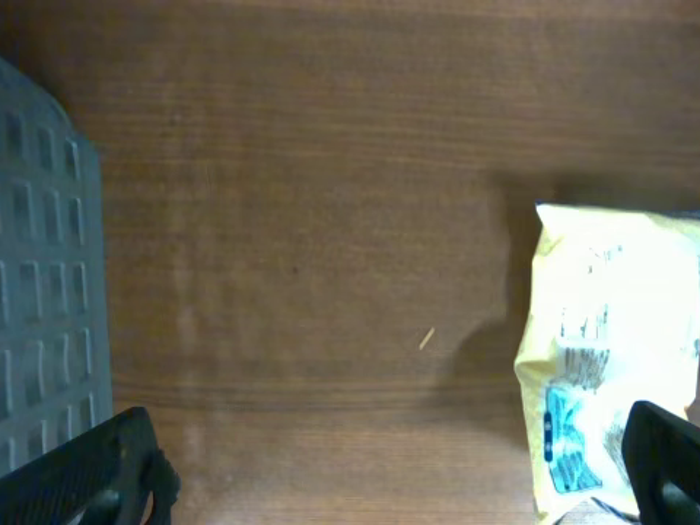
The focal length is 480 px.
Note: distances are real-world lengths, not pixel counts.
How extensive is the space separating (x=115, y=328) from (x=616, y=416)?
32.2 centimetres

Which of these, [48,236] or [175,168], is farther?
[175,168]

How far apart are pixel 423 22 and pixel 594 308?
0.725 ft

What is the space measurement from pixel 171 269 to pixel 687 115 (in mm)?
368

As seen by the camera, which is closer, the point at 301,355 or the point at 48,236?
the point at 48,236

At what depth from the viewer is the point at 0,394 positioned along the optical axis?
21.8 cm

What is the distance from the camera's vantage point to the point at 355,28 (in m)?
0.321

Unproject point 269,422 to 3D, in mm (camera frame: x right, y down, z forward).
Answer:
(-53, 106, 321)

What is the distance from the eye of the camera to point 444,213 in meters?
0.315

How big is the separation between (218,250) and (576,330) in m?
0.238

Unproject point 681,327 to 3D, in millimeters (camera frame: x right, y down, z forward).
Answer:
(203, 40, 270)

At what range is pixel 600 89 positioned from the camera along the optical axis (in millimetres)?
309

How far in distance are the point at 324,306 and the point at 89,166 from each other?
6.89 inches

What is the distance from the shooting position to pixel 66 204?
0.941 feet

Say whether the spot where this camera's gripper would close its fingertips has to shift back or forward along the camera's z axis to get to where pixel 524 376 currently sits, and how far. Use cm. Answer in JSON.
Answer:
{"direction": "forward", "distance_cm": 19.6}

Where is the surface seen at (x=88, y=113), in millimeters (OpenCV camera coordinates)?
(-174, -100, 332)

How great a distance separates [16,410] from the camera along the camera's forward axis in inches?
8.99

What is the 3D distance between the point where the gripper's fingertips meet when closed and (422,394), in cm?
23.0

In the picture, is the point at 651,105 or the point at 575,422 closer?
the point at 575,422

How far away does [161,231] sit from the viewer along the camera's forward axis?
32.8cm

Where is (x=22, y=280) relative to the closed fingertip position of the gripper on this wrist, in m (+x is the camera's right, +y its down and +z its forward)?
(-0.164, -0.025, 0.145)

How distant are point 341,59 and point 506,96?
11.5 cm

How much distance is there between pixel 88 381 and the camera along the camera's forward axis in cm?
29.9

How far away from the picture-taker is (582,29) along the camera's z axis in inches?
12.23

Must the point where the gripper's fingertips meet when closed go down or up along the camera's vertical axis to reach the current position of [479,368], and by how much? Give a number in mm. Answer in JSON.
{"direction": "down", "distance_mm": 37}
